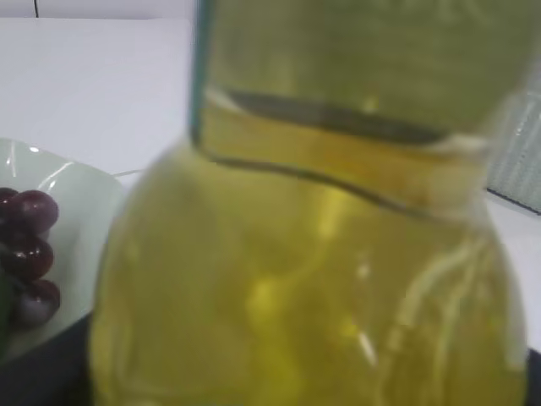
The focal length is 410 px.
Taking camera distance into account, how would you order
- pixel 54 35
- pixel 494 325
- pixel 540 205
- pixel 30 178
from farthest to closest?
pixel 54 35 → pixel 540 205 → pixel 494 325 → pixel 30 178

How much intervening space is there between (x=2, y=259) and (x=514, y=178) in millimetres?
365

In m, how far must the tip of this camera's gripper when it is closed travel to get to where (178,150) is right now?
0.273

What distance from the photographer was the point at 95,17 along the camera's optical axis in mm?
745

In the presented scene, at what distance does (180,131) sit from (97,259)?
0.735 ft

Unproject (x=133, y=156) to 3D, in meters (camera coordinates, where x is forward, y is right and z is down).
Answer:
(0.340, -0.112, -0.027)

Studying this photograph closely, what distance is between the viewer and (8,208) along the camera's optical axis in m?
0.170

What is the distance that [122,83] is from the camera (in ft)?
1.595

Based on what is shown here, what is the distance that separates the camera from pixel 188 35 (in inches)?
28.81

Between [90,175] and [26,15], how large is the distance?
2.037 feet

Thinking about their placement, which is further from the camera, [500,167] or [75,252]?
[500,167]

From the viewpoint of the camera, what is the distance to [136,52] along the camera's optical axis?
59.8cm

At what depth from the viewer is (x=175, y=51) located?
636 millimetres

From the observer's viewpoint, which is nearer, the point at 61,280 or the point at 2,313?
the point at 2,313

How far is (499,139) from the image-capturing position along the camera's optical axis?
0.354m

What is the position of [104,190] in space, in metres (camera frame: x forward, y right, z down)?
(0.206, -0.082, 0.001)

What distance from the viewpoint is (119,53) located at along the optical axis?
581 mm

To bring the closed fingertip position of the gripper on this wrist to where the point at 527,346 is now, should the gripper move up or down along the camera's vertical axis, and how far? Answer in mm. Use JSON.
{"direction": "down", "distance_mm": 51}

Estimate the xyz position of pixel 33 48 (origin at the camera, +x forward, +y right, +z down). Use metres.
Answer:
(0.549, -0.311, -0.184)

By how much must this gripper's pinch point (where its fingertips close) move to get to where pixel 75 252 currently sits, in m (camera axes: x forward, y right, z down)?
(0.076, -0.094, -0.002)

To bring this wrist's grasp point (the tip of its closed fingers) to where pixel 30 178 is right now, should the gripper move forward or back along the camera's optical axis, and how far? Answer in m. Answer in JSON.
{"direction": "forward", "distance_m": 0.093}

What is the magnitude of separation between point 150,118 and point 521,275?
0.339 meters

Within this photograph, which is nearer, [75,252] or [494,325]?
[75,252]

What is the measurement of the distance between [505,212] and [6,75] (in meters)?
0.512

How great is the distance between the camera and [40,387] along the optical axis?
0.066m

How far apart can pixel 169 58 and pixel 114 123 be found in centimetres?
24.7

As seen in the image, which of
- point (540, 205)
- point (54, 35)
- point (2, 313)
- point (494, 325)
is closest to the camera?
point (2, 313)
